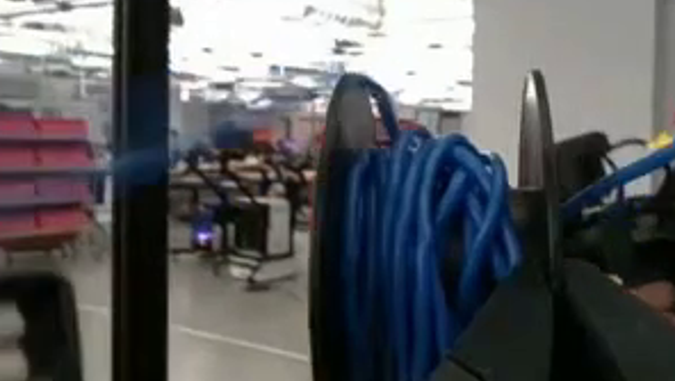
> From this vantage point, how far off is the surface at [119, 103]? Give it in cm.
I'd estimate 61.3 centimeters.
> From this vantage point, how far off is the surface at [368, 318]? Give it in cm.
I'd estimate 12.8 centimeters.
> From this vantage point, how far off is the surface at [603, 357]? Give it in cm.
I'd estimate 7.3 centimeters.
